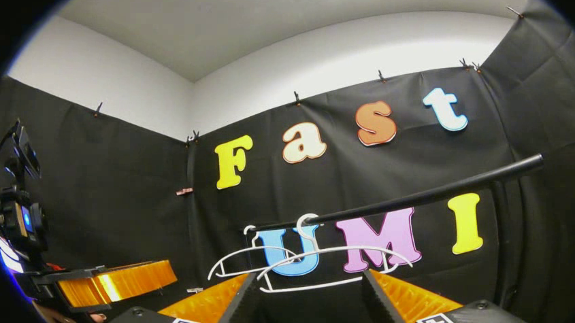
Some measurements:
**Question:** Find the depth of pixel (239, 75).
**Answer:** 75.4 in.

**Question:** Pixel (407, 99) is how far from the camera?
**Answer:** 38.6 in.

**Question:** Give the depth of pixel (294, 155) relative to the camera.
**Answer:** 43.1 in.

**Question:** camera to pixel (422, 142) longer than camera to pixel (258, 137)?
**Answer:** No.

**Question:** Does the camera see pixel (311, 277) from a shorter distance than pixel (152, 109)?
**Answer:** Yes.

